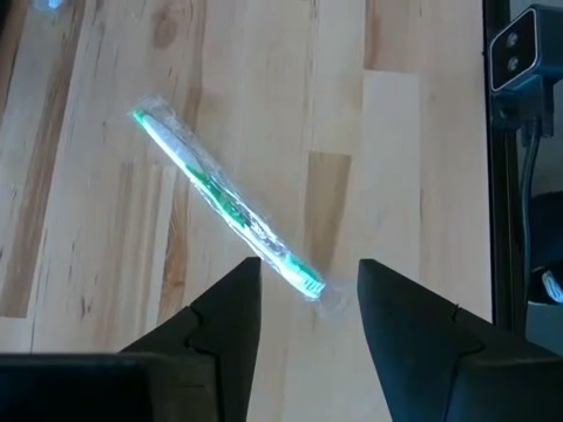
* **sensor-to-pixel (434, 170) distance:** 27.8cm.
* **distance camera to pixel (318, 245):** 26.4cm.
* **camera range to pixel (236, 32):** 29.3cm.
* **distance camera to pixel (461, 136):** 28.5cm.
